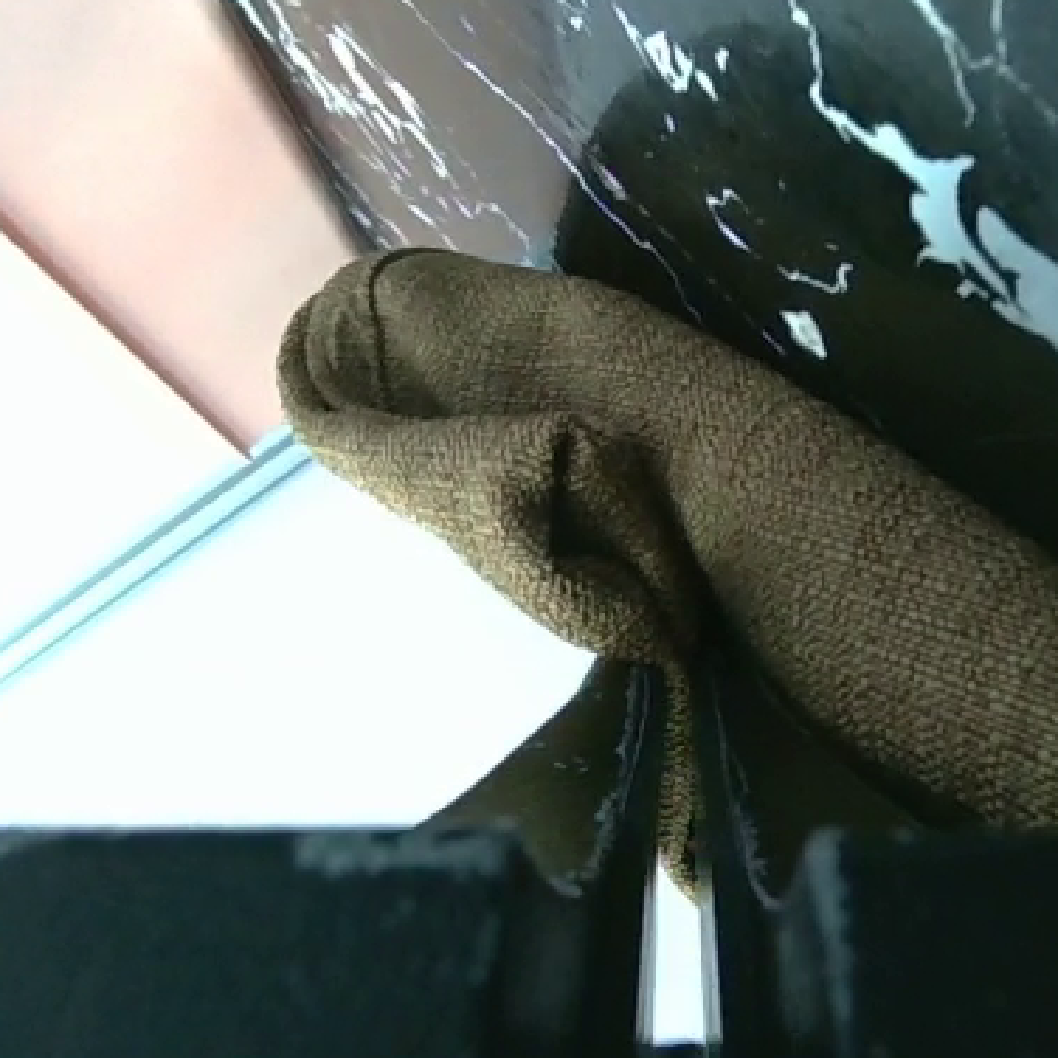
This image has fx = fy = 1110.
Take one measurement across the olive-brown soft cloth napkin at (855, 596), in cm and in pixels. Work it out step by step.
Real size ≈ 2.6 cm
Endpoints: (796, 702), (927, 472)
Size in pixels = √((927 − 796)² + (702 − 472)²) = 265 px
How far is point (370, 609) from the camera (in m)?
0.775
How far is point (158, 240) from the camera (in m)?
0.324
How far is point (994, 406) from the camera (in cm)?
9.1
